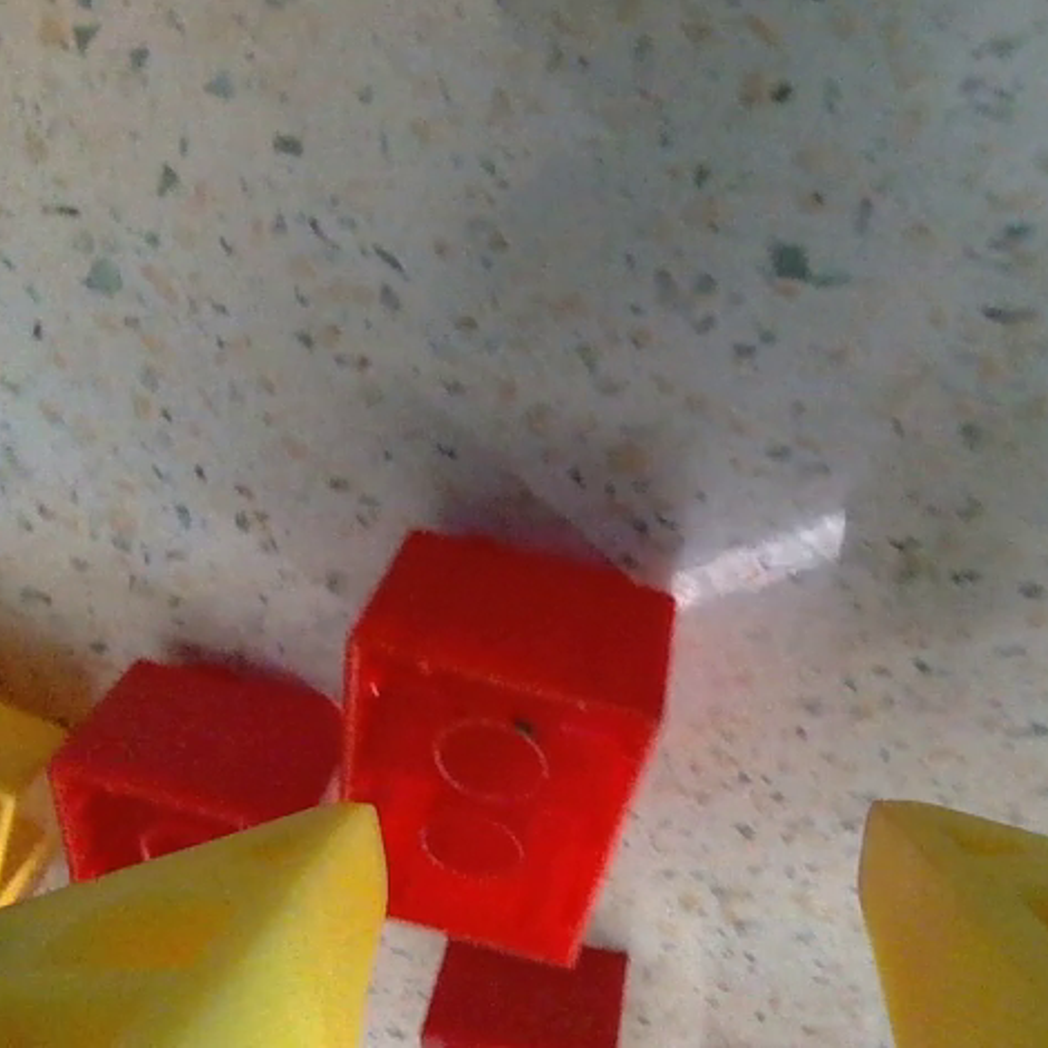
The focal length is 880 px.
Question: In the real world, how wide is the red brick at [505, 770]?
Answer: about 3.1 cm

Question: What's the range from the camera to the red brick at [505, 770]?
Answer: about 9.2 cm

